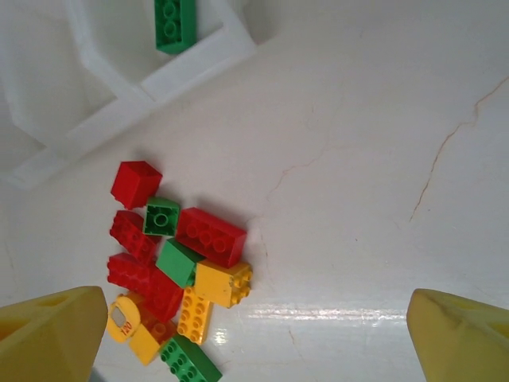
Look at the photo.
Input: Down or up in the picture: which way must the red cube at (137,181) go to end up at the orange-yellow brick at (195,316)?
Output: down
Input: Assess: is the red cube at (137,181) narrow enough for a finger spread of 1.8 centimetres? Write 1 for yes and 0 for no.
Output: 0
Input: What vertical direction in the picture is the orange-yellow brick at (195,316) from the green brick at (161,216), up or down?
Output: down
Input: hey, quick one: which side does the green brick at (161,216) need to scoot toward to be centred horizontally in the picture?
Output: right
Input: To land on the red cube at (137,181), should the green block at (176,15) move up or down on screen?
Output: down
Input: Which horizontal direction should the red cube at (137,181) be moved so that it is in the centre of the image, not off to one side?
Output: right
